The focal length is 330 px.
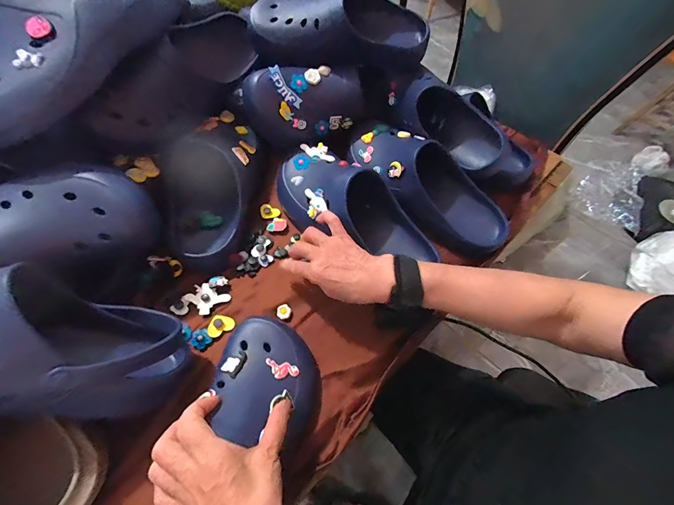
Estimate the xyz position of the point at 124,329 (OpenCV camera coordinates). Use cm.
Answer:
(-23.9, 8.7, 38.6)

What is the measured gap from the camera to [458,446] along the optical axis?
419mm

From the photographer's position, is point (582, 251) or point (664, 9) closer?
point (664, 9)

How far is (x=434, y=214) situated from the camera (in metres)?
0.473

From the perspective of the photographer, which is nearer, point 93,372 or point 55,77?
point 93,372

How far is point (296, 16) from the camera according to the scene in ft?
1.587

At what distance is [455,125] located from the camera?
51.1 centimetres

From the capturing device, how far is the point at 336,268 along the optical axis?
37.1 centimetres

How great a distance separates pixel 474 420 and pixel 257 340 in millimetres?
316

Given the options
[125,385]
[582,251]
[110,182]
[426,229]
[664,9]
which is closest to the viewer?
[125,385]

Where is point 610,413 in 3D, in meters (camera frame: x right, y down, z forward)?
(0.326, 0.192, 0.371)

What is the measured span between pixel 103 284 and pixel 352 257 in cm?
30.6

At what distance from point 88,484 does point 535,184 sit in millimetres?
724

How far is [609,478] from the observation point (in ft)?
1.114

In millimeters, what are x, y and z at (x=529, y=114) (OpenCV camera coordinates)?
(462, -329, 754)

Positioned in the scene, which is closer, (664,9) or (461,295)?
(461,295)

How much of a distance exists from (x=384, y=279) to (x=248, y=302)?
0.645 ft

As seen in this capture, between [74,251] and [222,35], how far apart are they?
38.0 cm

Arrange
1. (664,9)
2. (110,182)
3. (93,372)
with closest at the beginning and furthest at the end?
1. (93,372)
2. (110,182)
3. (664,9)

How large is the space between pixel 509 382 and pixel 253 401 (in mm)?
404

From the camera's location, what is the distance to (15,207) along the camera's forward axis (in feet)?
1.184

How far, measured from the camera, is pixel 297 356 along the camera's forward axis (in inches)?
14.88

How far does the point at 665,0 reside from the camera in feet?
2.039
